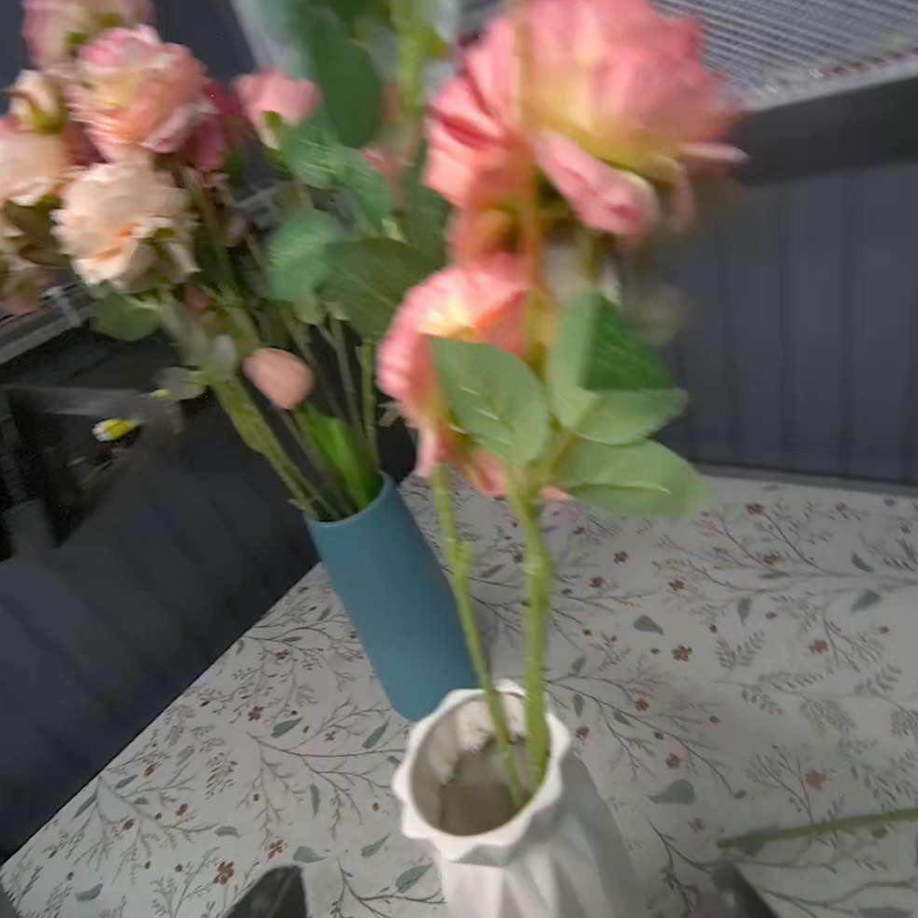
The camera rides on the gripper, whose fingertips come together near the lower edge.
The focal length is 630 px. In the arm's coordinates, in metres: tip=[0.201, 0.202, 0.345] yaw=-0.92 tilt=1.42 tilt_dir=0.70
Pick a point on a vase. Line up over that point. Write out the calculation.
Vase: at (544, 872)
Going straight down, the gripper lands: below the image
Error right in the image ≈ -0.024 m
Error up in the image ≈ 0.075 m
Image right, in the arm's axes = (cos(yaw), sin(yaw)) = (cos(-0.92), sin(-0.92)) = (0.606, -0.796)
Image up, in the arm's axes = (-sin(yaw), cos(yaw)) = (0.796, 0.606)
Move = error right * image right + error up * image up = -0.024 * (0.606, -0.796) + 0.075 * (0.796, 0.606) = (0.045, 0.065) m
New position = tip + move = (0.201, 0.202) + (0.045, 0.065) = (0.246, 0.267) m
Distance to move = sqrt(0.045^2 + 0.065^2) = 0.079 m
Lined up to begin with (within 0.02 m)? 0.079 >= 0.02, so no
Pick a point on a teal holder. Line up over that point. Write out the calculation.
Teal holder: at (394, 598)
Going straight down, the gripper lands: below the image
Error right in the image ≈ -0.144 m
Error up in the image ≈ 0.331 m
Image right, in the arm's axes = (cos(yaw), sin(yaw)) = (cos(-0.92), sin(-0.92)) = (0.606, -0.796)
Image up, in the arm's axes = (-sin(yaw), cos(yaw)) = (0.796, 0.606)
Move = error right * image right + error up * image up = -0.144 * (0.606, -0.796) + 0.331 * (0.796, 0.606) = (0.176, 0.315) m
New position = tip + move = (0.201, 0.202) + (0.176, 0.315) = (0.377, 0.517) m
Distance to move = sqrt(0.176^2 + 0.315^2) = 0.361 m
Lined up to begin with (within 0.02 m)? 0.361 >= 0.02, so no
